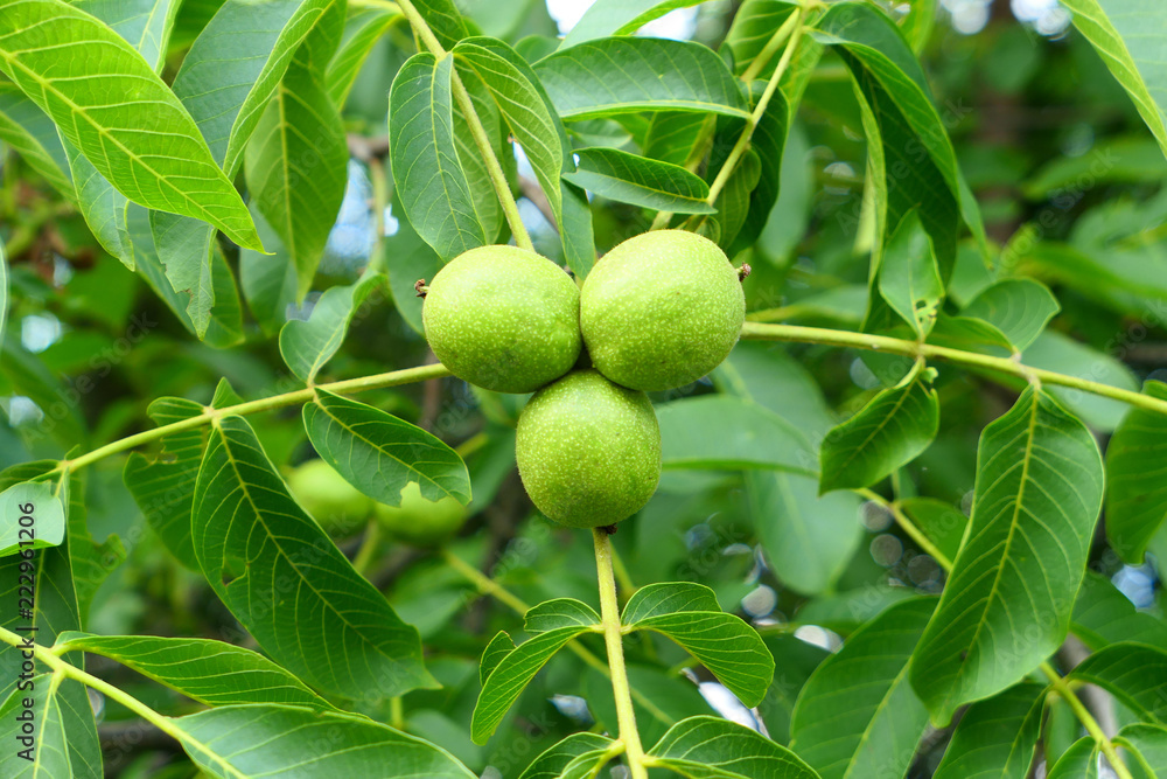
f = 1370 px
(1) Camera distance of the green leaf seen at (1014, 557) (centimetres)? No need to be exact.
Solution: Its depth is about 39 cm.
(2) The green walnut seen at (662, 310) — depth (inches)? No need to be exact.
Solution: The camera is 14 in from the green walnut seen at (662, 310).
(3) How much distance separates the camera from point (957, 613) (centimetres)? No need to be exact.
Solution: 38 cm or so.
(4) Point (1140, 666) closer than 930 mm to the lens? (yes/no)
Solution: yes
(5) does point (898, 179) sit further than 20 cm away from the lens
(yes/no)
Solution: yes
